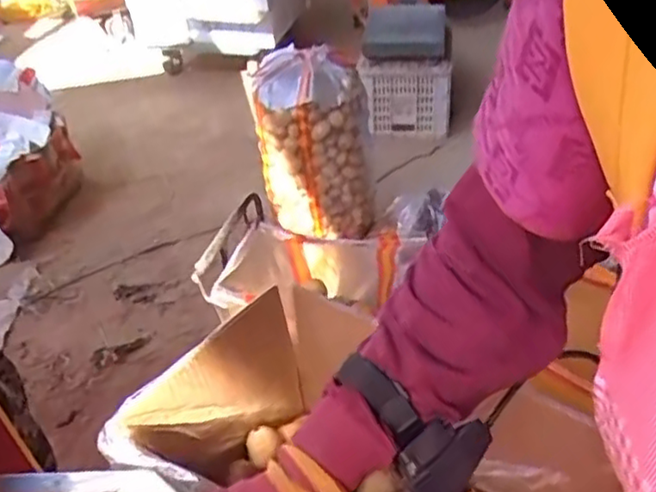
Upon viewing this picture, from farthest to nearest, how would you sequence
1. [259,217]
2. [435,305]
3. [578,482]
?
[259,217]
[578,482]
[435,305]

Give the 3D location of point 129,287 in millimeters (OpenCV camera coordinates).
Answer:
(-542, 114, 1840)

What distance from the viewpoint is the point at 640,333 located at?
25.4 cm

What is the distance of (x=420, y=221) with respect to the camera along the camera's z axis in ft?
3.747

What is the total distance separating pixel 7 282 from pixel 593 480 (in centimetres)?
169.7

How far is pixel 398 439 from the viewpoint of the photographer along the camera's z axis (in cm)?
40.2

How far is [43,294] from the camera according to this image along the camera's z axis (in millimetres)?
1842

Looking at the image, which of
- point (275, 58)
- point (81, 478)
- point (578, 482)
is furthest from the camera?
point (275, 58)

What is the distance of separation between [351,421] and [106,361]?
4.496ft

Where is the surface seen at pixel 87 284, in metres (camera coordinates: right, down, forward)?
(-0.661, 0.105, 1.852)

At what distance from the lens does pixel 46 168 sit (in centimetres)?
200.8

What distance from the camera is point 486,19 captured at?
2.747 meters

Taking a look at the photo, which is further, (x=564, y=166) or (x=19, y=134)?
(x=19, y=134)

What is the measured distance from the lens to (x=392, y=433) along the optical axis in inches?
15.80

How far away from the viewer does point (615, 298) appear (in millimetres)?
254

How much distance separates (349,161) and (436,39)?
0.902 metres

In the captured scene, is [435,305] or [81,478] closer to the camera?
[435,305]

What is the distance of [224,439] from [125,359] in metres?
1.010

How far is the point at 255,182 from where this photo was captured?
2499 millimetres

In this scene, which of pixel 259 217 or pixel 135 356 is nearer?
pixel 259 217

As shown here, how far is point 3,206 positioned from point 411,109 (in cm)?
132.8

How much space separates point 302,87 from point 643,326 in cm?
135.0

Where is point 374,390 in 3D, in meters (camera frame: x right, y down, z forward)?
(0.029, 0.088, 0.410)
